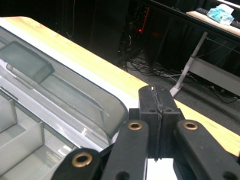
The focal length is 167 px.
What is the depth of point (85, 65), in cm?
39.9
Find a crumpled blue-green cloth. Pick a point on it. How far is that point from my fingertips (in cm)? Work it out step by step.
Where the fingertips would meet: pixel (151, 98), depth ≈ 11.2 cm
Crumpled blue-green cloth: pixel (220, 14), depth ≈ 101.6 cm
Ahead = object depth - fingertip depth = 101.6 - 11.2 = 90.4 cm
Right of the fingertips ≈ 49.9 cm
Down from the fingertips ≈ -46.0 cm
Total distance = √(ahead² + right² + down²) = √(90.4² + 49.9² + (-46.0)²) = 113.0 cm
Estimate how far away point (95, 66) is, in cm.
40.9
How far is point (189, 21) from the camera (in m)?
0.88
